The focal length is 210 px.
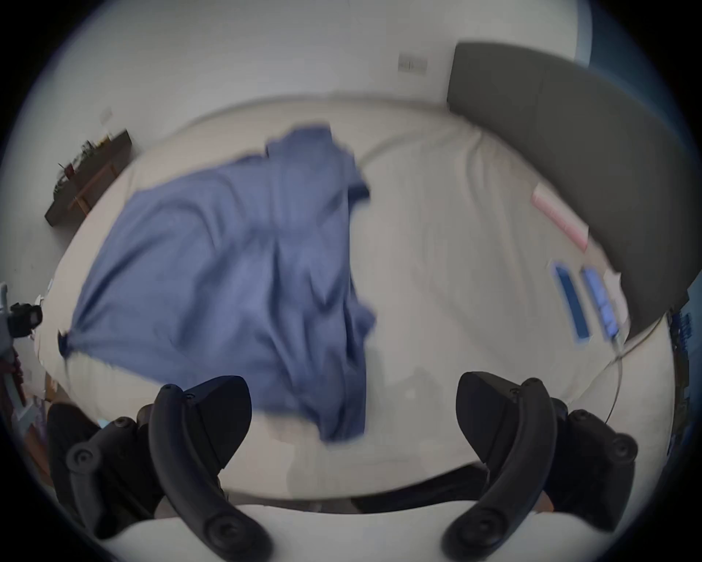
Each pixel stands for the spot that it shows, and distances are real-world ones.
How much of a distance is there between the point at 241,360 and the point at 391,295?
0.170 metres

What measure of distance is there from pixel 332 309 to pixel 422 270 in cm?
11.5

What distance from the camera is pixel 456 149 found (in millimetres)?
458

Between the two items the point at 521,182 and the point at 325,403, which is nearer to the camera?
the point at 325,403

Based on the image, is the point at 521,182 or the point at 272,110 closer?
the point at 521,182

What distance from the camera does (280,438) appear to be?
144mm

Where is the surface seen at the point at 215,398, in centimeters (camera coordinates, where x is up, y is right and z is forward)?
(-4.5, -5.2, 6.1)

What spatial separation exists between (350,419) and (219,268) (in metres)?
0.229

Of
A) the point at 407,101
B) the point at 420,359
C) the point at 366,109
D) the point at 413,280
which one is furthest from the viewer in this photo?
the point at 407,101

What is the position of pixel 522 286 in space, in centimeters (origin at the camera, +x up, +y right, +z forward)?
(-0.7, 24.3, 23.0)

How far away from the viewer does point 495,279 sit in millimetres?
235

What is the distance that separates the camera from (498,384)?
6.3 centimetres

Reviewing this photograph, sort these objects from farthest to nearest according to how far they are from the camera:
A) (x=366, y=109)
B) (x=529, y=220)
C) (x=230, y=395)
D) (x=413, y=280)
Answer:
(x=366, y=109), (x=529, y=220), (x=413, y=280), (x=230, y=395)

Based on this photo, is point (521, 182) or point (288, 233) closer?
point (288, 233)

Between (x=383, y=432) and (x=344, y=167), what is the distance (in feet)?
1.310

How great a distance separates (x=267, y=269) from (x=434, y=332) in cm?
19.8

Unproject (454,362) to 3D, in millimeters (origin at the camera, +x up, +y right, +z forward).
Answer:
(-81, 104, 183)

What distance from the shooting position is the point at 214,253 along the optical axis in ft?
0.801

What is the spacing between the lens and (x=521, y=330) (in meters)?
0.197

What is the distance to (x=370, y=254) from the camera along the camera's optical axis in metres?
0.247

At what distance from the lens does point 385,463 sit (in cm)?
13.3

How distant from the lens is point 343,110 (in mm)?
626

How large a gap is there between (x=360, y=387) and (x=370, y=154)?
42.4 cm
